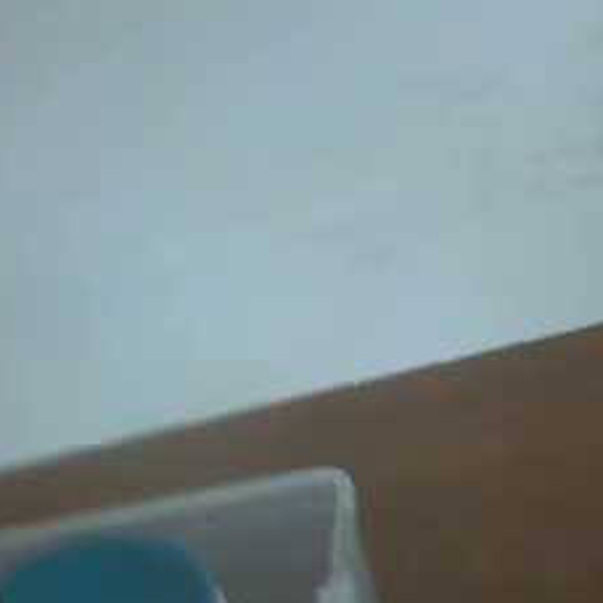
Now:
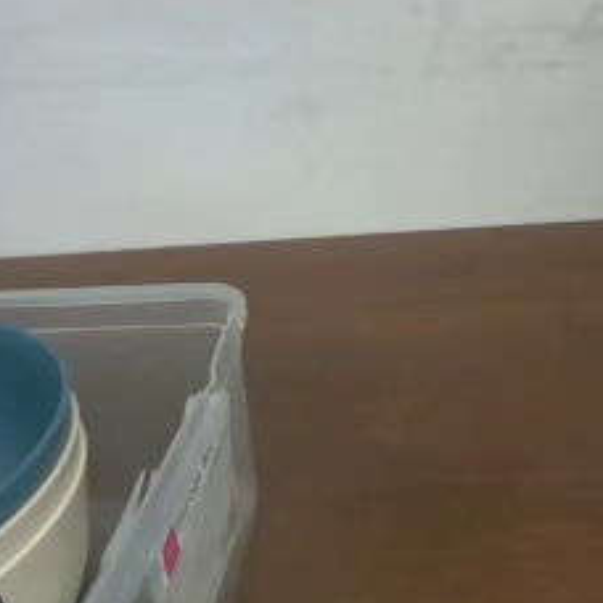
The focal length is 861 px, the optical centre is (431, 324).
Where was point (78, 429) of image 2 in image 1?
out of view
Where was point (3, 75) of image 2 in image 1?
[106, 282]
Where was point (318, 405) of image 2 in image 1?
[431, 546]
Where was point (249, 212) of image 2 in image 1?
[337, 361]
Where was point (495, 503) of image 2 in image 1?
out of view
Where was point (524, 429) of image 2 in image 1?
out of view
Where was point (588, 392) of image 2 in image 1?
out of view
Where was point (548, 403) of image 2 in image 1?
out of view
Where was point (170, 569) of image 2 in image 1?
out of view
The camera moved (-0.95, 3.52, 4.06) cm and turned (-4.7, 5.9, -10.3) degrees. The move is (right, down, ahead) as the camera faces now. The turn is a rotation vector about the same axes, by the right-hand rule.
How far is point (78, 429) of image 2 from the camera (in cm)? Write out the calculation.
Match in image 1: out of view, so can't triangulate
Estimated depth ≈ 28.2 cm
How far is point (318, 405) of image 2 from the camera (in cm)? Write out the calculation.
Match in image 1: (431, 546)
Lens distortion: small
Corrected for the turn = (431, 546) rotated by (4.7, -5.9, 10.3) degrees = (310, 462)
Shift in y = 462 - 405 = 57 px
Pixels from centre = 462 - 324 = 138 px
Depth = (focal length · move down - pixels from centre · move ahead) / shift = (861 · 3.52 - 138 · 4.06) / 57 = (3030.72 - 560.28) / 57 = 2470.44 / 57 = 43.3 cm
